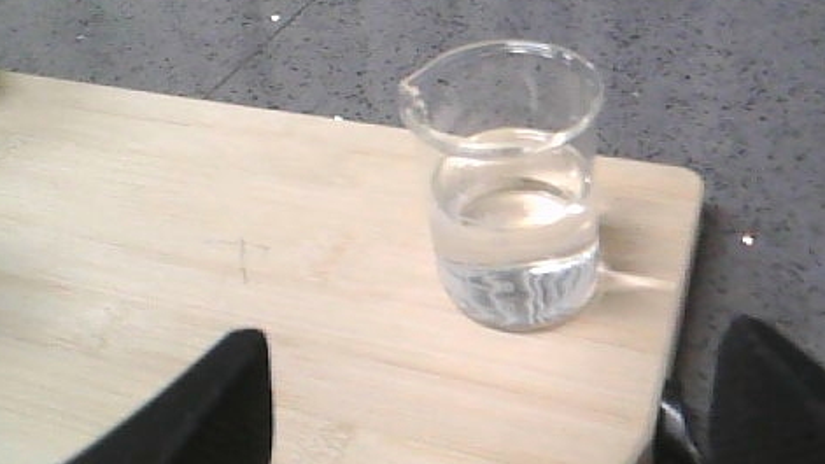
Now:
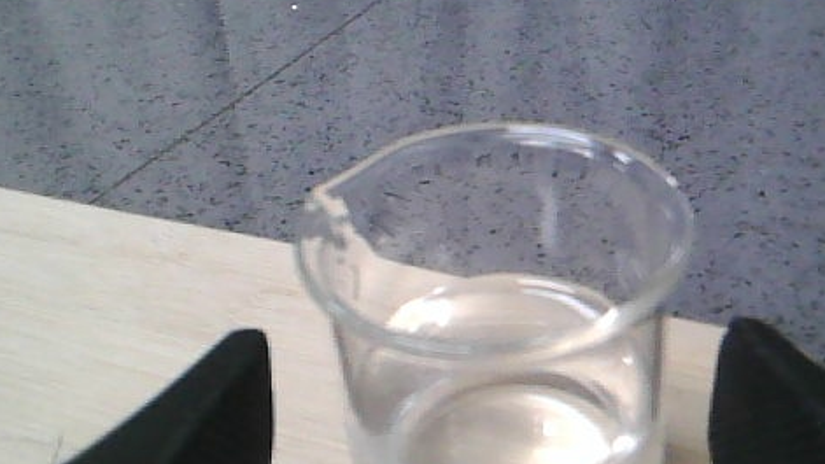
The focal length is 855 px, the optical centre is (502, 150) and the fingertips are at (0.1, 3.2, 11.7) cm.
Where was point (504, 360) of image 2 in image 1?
[512, 160]
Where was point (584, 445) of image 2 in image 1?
[553, 212]
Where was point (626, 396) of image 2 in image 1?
[574, 189]
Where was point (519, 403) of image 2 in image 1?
[517, 197]
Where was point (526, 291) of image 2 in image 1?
[520, 136]
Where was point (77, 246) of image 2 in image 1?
[214, 128]
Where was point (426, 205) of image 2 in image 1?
[460, 92]
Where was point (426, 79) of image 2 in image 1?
out of view
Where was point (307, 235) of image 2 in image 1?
[401, 106]
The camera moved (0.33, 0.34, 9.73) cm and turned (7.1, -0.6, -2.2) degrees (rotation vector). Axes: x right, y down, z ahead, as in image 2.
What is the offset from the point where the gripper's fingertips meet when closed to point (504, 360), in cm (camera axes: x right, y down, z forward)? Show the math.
Same point in image 1: (512, 160)
Lens distortion: small
Without the rotation = (512, 160) rotated by (-7.1, 0.6, 2.2) degrees = (519, 267)
Parallax in y = 267 − 360 = -93 px
Pixels from centre = 267 − 150 = 117 px
Depth = (focal length × move down − pixels from centre × move ahead) ÷ parallax = (855 × 0.34 − 117 × 9.73) ÷ (-93) = (290.7 − 1138.41) ÷ (-93) = -847.71 ÷ (-93) = 9.1 cm
Right of the camera = (x − centre x) × depth ÷ focal length = (504 − 502) × 9.1 ÷ 855 = 0.0 cm
Down from the camera = (y − centre y) × depth ÷ focal length = (360 − 150) × 9.1 ÷ 855 = 2.2 cm
Offset = (right, down, depth) − fingertips = (0.0, 2.2, 9.1) − (0.1, 3.2, 11.7) = (-0.1, -1.0, -2.6) cm
Is that point where the fingertips would close? no
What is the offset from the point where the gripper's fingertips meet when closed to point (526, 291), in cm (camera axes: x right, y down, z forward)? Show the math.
Same point in image 1: (520, 136)
Lens distortion: small
Without the rotation = (520, 136) rotated by (-7.1, 0.6, 2.2) degrees = (528, 243)
Parallax in y = 243 − 291 = -48 px
Pixels from centre = 243 − 150 = 93 px
Depth = (focal length × move down − pixels from centre × move ahead) ÷ parallax = (855 × 0.34 − 93 × 9.73) ÷ (-48) = (290.7 − 904.89) ÷ (-48) = -614.19 ÷ (-48) = 12.8 cm
Right of the camera = (x − centre x) × depth ÷ focal length = (526 − 502) × 12.8 ÷ 855 = 0.4 cm
Down from the camera = (y − centre y) × depth ÷ focal length = (291 − 150) × 12.8 ÷ 855 = 2.1 cm
Offset = (right, down, depth) − fingertips = (0.4, 2.1, 12.8) − (0.1, 3.2, 11.7) = (0.3, -1.1, 1.1) cm
Is that point where the fingertips would close? maybe
